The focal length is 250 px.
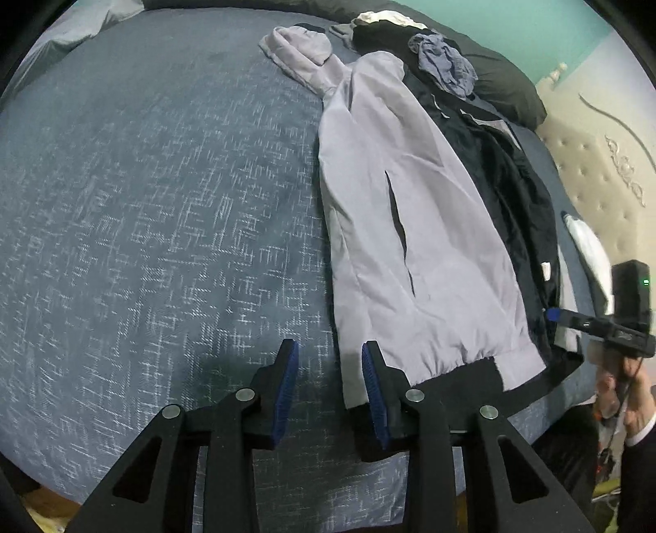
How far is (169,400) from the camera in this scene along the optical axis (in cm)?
12.5

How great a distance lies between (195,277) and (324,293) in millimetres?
99

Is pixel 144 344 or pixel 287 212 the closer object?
pixel 144 344

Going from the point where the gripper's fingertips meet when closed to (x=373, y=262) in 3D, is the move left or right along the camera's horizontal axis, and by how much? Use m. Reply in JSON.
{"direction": "right", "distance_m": 0.034}

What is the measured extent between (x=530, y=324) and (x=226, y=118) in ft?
1.582

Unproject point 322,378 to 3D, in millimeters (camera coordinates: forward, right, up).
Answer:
(170, -4, -71)

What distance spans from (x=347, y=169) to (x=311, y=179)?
1.47 inches

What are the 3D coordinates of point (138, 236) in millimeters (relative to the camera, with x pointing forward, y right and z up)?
(153, -148, 32)

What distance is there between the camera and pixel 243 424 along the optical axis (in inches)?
2.67

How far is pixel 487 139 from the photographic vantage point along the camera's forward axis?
0.385 m

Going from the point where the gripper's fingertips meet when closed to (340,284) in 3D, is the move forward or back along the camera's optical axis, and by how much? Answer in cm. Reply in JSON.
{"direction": "forward", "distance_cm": 5.5}

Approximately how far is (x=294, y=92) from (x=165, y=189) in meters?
0.238

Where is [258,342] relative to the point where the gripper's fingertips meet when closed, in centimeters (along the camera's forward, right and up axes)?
(3.4, -4.7, -0.9)

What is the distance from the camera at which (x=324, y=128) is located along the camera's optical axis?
8.89 inches

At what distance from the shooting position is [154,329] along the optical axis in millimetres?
138

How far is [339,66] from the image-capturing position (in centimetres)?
30.6

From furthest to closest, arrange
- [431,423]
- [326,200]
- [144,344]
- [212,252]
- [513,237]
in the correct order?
[513,237] → [326,200] → [212,252] → [144,344] → [431,423]

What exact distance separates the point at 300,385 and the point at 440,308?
134 mm

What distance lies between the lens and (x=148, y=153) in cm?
17.8

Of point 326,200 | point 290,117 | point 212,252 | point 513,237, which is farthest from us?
point 513,237

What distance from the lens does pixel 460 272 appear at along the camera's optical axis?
231 millimetres

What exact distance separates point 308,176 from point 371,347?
0.183m

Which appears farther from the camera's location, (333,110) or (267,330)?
(333,110)

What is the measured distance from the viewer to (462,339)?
19.7 cm

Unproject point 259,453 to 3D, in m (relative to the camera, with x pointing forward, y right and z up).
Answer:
(0.135, -0.046, -0.118)

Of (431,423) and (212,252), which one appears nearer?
(431,423)

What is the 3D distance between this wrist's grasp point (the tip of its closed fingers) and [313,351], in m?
0.049
